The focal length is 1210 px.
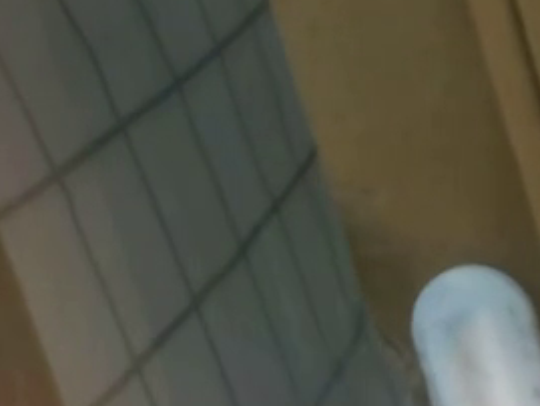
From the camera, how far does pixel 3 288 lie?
214 mm

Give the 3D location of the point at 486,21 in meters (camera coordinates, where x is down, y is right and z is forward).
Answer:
(-0.021, 0.025, 0.144)

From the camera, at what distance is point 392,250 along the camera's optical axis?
0.521 feet

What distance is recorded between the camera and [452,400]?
0.15m

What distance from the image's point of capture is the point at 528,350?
151 mm

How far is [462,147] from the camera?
15.0 centimetres

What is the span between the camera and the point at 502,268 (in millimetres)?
151

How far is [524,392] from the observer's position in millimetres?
150

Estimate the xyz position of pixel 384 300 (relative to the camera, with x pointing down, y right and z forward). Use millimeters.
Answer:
(13, 15, 161)

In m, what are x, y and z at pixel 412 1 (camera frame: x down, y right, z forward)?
(-0.025, 0.017, 0.150)

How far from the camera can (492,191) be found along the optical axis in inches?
5.88

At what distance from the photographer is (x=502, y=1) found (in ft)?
0.47
